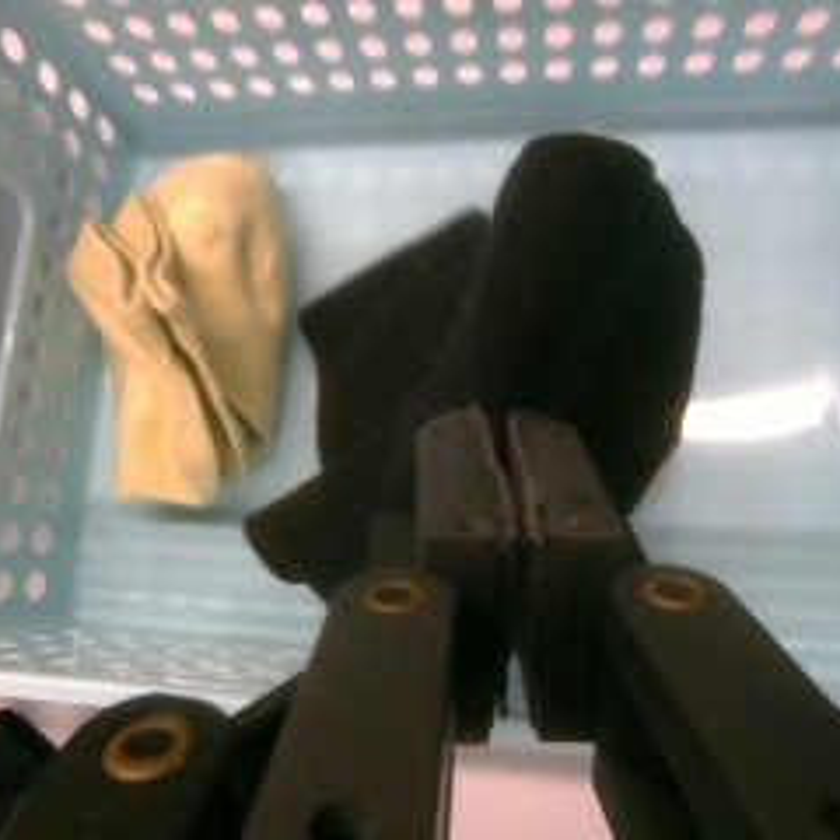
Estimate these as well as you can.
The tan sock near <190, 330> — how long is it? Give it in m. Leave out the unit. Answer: 0.101
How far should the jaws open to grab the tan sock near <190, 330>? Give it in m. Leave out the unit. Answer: 0.058
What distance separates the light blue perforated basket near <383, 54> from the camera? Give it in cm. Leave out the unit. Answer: 24.4
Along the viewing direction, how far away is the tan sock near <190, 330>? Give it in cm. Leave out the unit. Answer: 21.4
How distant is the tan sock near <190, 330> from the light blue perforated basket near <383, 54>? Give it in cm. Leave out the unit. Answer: 11.0
